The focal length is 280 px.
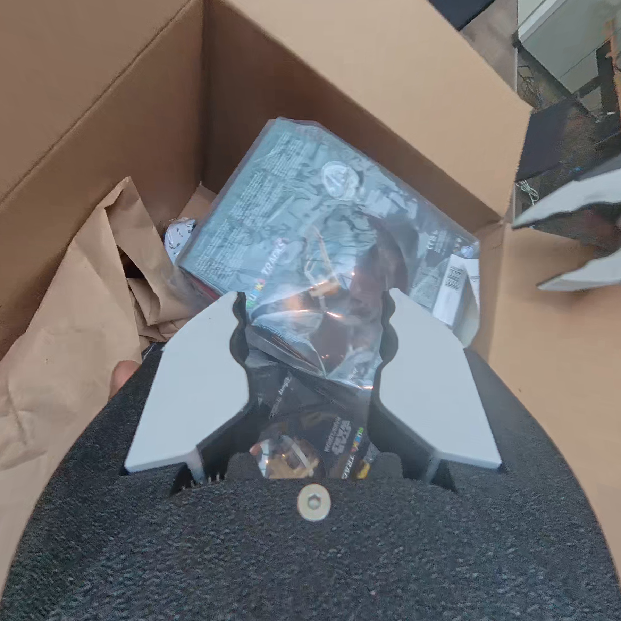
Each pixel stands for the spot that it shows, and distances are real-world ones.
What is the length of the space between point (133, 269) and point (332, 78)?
10.10 inches

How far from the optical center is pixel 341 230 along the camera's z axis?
261mm

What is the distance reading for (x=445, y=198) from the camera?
1.048 ft

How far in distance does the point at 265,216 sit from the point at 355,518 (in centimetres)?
22.6

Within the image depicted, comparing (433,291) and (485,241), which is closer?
(433,291)

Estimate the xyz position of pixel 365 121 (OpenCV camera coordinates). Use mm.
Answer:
(55, -185, 274)

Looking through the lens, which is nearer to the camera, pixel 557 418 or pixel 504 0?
pixel 557 418

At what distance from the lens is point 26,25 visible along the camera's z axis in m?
0.131

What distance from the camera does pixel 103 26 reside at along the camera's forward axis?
16.3cm

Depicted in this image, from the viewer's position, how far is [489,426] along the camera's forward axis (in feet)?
0.214

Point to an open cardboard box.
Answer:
[308, 68]

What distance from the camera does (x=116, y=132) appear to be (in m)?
0.206

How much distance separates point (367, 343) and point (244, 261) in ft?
0.413

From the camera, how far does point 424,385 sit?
76 millimetres

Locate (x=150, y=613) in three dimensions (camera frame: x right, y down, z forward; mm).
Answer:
(-22, 41, 38)

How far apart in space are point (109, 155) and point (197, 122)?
0.159m

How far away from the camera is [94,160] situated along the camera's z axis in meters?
0.197

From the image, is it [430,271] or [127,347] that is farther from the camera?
[430,271]
